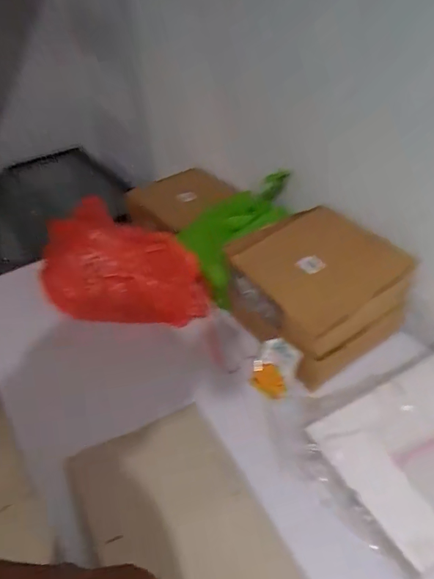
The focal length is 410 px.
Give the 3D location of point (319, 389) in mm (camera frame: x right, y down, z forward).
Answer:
(195, 191, 781)

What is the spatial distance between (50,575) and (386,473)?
0.49 meters

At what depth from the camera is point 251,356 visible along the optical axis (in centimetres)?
82.2

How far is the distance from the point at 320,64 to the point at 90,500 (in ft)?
2.59

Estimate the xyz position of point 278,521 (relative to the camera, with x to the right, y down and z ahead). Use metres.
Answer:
(0.099, 0.372, 0.656)

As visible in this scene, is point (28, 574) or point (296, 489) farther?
point (296, 489)

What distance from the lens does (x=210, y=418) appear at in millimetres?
772

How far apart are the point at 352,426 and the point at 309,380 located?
116 mm

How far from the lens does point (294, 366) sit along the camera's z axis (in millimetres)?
768

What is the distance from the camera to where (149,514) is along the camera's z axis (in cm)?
64.2

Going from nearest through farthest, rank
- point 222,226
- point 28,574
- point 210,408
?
point 28,574 < point 210,408 < point 222,226

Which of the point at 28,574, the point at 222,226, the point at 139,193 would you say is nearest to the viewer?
the point at 28,574

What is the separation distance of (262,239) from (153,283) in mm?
262

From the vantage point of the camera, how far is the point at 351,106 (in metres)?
0.82

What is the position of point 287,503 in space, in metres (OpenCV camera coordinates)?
(0.112, 0.342, 0.654)

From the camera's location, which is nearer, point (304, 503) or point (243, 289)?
point (304, 503)

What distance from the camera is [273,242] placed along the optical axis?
2.725 ft

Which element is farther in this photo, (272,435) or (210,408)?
(210,408)

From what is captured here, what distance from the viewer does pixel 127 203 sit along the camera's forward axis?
115.0cm

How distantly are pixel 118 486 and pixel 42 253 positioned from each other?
0.53m

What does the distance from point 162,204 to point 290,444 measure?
2.455ft

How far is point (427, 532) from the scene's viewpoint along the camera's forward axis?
22.45 inches

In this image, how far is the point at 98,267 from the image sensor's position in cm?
89.0
